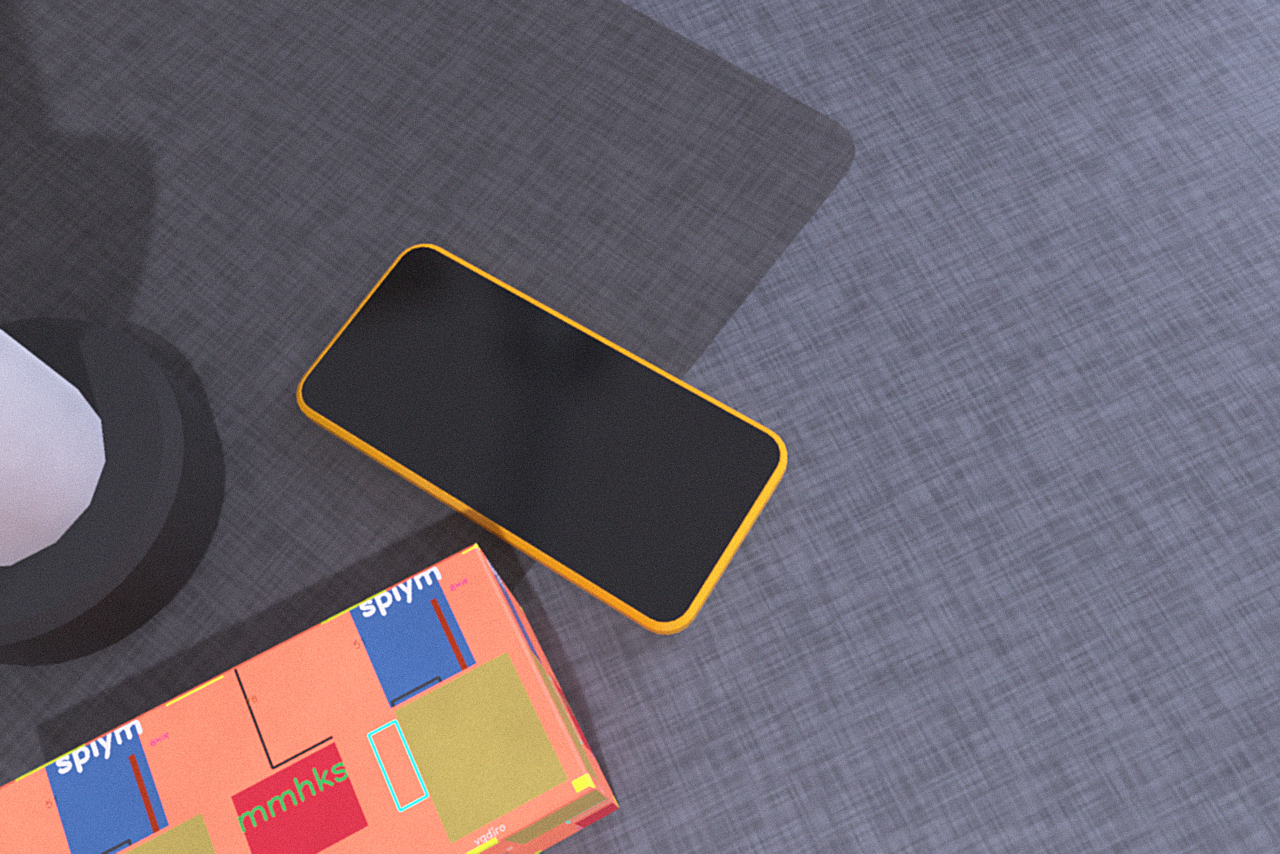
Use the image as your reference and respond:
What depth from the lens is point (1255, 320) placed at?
0.350 m

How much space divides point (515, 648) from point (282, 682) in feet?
0.173

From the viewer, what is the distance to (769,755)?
31.1 cm

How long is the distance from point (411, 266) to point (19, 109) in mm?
167

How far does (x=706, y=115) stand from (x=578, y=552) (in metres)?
0.160

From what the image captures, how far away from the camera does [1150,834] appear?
11.72 inches

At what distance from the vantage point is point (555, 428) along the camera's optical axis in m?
0.342

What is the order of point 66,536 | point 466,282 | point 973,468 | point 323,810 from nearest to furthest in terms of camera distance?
1. point 323,810
2. point 66,536
3. point 973,468
4. point 466,282

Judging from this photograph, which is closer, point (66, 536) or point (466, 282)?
point (66, 536)

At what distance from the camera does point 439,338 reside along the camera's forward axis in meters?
0.355

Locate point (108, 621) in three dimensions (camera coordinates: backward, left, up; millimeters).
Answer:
(-317, 147, -54)

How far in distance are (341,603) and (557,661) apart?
0.217ft

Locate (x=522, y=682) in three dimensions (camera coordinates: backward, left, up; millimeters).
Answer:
(-253, 26, -56)

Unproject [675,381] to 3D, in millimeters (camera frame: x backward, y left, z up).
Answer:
(-345, -11, 14)

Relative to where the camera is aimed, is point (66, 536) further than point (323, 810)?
Yes

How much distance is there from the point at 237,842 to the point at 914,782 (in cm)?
17.1

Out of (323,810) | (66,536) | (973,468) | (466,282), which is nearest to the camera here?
(323,810)

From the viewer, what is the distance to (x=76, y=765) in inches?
9.94

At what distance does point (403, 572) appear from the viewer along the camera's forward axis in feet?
1.104

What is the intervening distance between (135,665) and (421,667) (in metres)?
0.124

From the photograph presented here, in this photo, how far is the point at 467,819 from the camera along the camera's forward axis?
0.243m

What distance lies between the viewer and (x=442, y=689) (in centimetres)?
25.4

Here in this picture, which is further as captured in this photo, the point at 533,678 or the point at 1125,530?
the point at 1125,530
